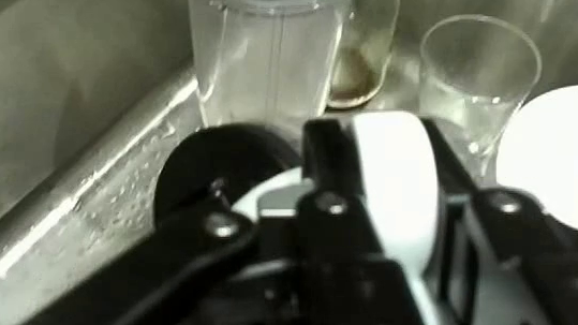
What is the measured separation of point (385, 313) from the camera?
0.094 metres

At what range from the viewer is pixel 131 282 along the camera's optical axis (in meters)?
0.108

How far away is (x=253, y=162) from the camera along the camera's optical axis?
0.354 meters

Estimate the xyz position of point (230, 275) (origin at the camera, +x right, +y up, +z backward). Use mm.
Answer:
(-9, -17, -120)

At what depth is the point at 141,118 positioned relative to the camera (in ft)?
1.822

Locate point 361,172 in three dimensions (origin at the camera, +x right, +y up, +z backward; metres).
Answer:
(0.013, -0.002, -0.146)

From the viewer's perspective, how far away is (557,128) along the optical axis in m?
0.472

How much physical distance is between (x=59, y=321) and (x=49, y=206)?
432 mm

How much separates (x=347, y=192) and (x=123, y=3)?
0.367m

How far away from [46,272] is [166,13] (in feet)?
0.614

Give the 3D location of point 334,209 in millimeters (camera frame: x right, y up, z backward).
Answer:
(7, -7, -128)

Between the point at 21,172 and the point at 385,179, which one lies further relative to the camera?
the point at 21,172

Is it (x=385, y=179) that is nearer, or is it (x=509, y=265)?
(x=509, y=265)

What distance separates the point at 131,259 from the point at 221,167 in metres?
0.252

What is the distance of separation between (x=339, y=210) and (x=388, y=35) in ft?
1.542

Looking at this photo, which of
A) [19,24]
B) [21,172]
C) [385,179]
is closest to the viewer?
[385,179]

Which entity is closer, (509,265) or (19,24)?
(509,265)

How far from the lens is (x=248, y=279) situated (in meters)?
0.122

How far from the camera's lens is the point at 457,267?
0.137 meters

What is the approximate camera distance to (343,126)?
0.161 m

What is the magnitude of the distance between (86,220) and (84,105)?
0.076 m

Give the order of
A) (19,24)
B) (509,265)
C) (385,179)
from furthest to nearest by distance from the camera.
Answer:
(19,24) → (385,179) → (509,265)

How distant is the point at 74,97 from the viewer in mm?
482
